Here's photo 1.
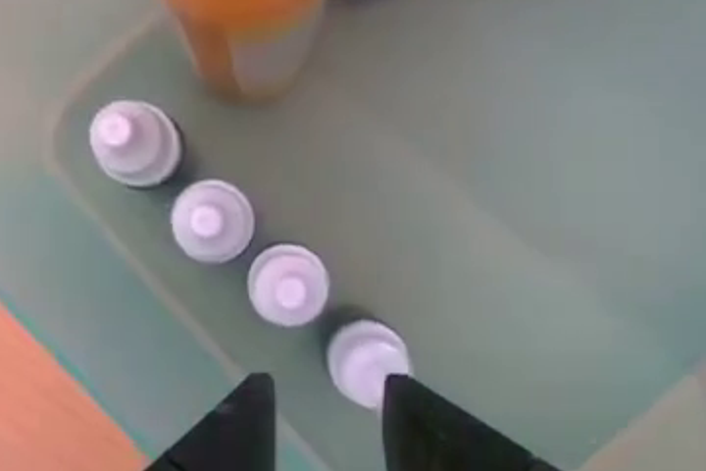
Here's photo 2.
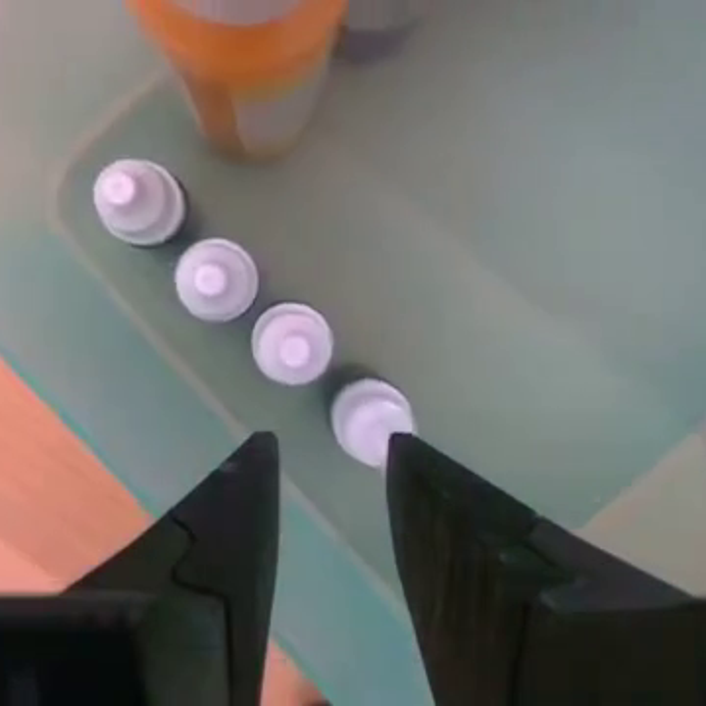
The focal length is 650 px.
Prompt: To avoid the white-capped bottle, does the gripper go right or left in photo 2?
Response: right

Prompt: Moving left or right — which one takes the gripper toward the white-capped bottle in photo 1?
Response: left

